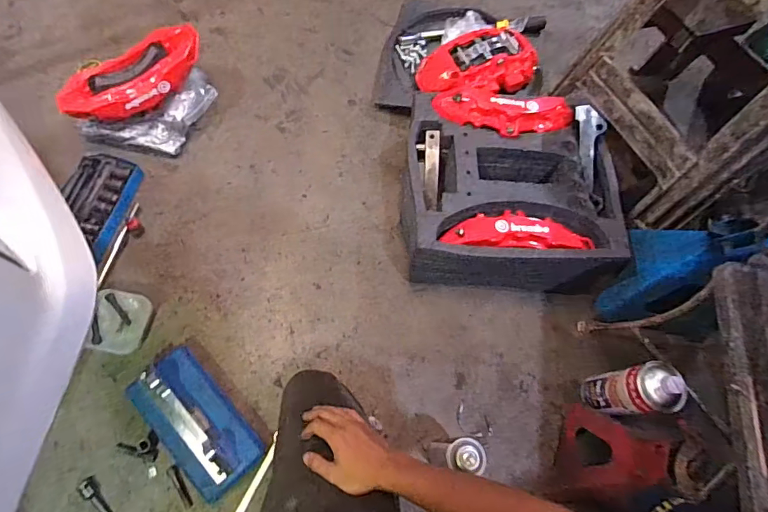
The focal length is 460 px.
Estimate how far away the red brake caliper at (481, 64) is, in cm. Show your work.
Endpoints: (420, 62), (538, 63)
Physical size ≈ 29.5 cm
Apparent size = √((538 - 420)² + (63 - 62)²) = 118 px
Depth = focal length · physical size / apparent size = 460 · 29.5 / 118 = 115.0 cm
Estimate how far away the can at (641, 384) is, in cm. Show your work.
Endpoints: (580, 389), (687, 386)
Physical size ≈ 19.7 cm
Apparent size = √((687 - 580)² + (389 - 386)²) = 107 px
Depth = focal length · physical size / apparent size = 460 · 19.7 / 107 = 84.7 cm
